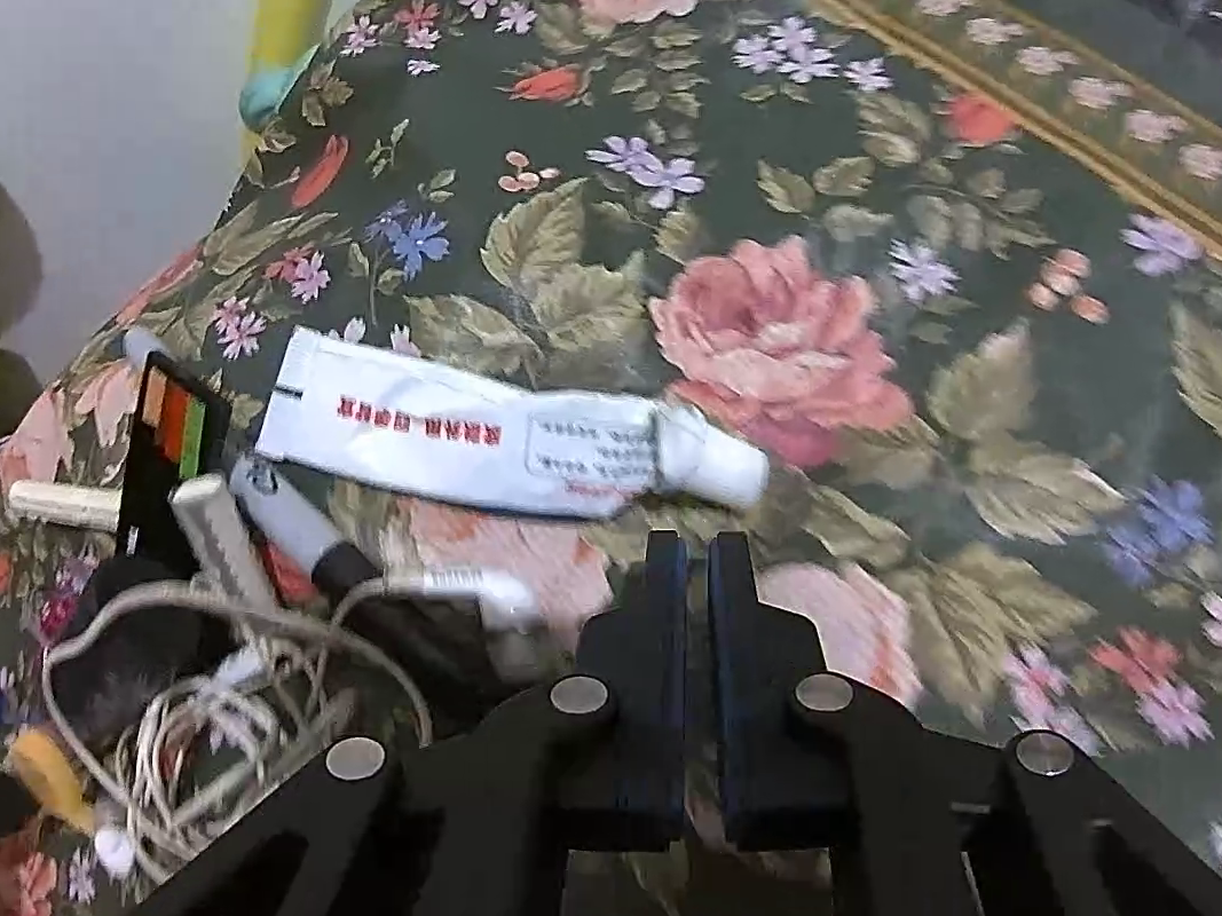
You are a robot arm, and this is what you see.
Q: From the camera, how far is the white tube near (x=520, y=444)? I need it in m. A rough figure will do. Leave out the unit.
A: 0.14
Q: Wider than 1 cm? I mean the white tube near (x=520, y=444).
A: Yes
